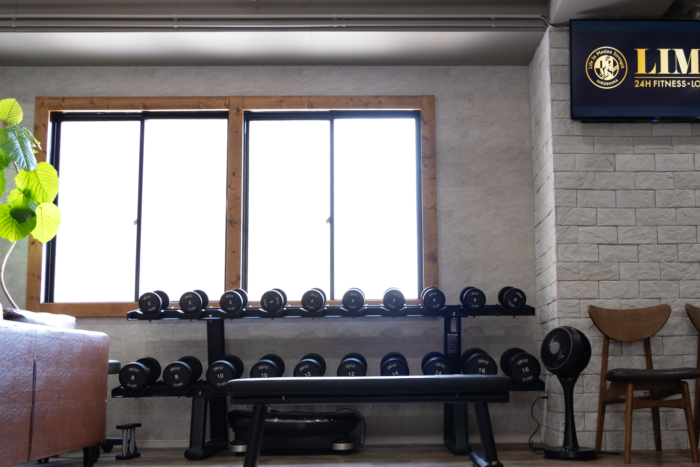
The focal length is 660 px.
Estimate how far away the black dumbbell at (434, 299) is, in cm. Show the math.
Endpoints: (419, 298), (445, 298)
Actual size ≈ 14.1 cm
Size in the image = 445 - 419 = 26 px
Depth = focal length * actual size / size in the image = 660 * 14.1 / 26 = 357.9 cm
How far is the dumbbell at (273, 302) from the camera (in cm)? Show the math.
Endpoints: (260, 300), (287, 300)
Actual size ≈ 14.7 cm
Size in the image = 287 - 260 = 27 px
Depth = focal length * actual size / size in the image = 660 * 14.7 / 27 = 359.3 cm
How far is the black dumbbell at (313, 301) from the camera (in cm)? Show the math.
Endpoints: (300, 300), (326, 300)
Actual size ≈ 14.9 cm
Size in the image = 326 - 300 = 26 px
Depth = focal length * actual size / size in the image = 660 * 14.9 / 26 = 378.2 cm
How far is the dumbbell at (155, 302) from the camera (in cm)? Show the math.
Endpoints: (138, 302), (169, 302)
Actual size ≈ 18.1 cm
Size in the image = 169 - 138 = 31 px
Depth = focal length * actual size / size in the image = 660 * 18.1 / 31 = 385.4 cm
